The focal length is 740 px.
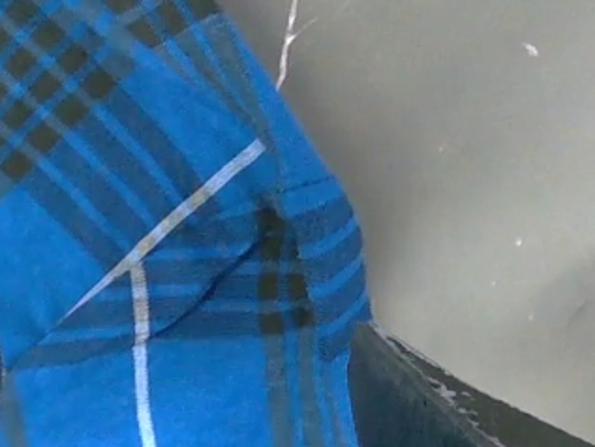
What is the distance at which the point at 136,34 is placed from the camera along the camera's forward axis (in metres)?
0.162

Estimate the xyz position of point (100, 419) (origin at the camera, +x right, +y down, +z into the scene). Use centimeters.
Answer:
(-5.6, 5.6, 20.3)

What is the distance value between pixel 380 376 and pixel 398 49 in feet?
0.315

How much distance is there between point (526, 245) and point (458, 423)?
0.121m

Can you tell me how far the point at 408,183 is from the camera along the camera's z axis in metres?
0.203

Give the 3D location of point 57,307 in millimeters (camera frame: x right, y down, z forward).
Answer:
(-66, 23, 195)

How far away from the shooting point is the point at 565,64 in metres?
0.199

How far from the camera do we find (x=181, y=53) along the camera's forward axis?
16.0 centimetres

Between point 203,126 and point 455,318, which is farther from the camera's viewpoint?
point 455,318

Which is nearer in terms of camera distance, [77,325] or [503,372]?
[77,325]

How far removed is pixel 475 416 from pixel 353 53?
115mm

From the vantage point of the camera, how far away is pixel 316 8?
189 millimetres

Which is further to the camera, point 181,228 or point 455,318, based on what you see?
point 455,318

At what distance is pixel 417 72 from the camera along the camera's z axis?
0.196 metres

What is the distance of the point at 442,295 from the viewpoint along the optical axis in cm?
21.2

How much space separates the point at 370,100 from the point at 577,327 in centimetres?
8.8

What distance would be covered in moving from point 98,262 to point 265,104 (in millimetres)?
68

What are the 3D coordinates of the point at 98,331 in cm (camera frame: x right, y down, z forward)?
(-5.5, 3.0, 19.8)

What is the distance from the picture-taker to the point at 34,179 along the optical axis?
0.605 ft

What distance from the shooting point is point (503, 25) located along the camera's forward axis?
0.640 feet

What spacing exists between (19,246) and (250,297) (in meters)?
0.063
